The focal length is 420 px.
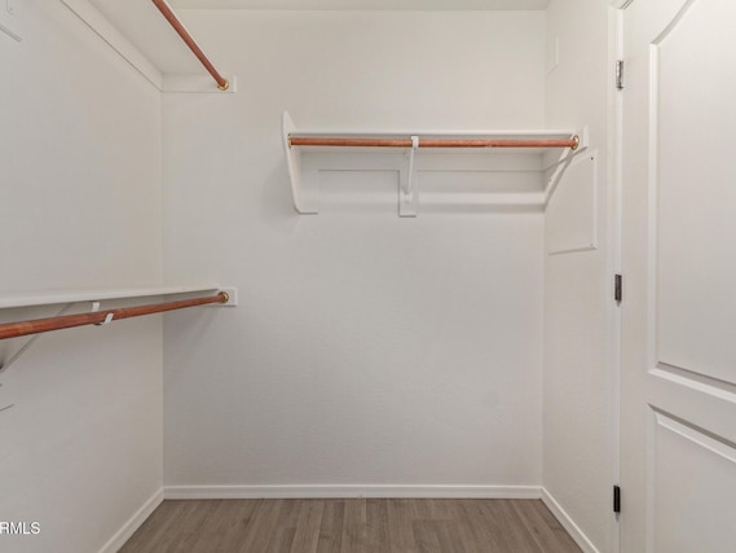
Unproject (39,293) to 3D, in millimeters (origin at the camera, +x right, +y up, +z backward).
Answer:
(-850, -43, -1077)

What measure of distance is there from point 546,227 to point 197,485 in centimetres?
214

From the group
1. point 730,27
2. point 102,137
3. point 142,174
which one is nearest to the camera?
point 730,27

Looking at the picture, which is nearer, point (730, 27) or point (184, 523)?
point (730, 27)

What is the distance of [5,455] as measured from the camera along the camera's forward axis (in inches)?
45.4

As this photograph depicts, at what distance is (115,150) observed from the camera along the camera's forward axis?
168 cm

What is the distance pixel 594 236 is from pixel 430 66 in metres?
1.15

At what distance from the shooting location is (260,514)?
1.93m

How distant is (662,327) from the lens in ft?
4.14

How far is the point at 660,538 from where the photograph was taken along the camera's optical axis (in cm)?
127

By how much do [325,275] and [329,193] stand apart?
1.33 feet

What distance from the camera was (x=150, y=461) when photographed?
1959 millimetres

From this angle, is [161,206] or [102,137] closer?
[102,137]

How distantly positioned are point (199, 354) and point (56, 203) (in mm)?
968

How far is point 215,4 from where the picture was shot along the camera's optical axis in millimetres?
2021

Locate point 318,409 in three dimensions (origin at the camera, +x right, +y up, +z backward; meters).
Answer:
(-0.25, -0.66, -2.09)

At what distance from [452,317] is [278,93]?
55.1 inches

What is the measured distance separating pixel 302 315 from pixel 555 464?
4.52ft

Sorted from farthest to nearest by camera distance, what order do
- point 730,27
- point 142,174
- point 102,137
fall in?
1. point 142,174
2. point 102,137
3. point 730,27

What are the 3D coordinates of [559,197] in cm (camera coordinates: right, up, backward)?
(87, 36, -194)

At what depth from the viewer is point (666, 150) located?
125cm

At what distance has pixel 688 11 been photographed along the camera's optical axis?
1.17m
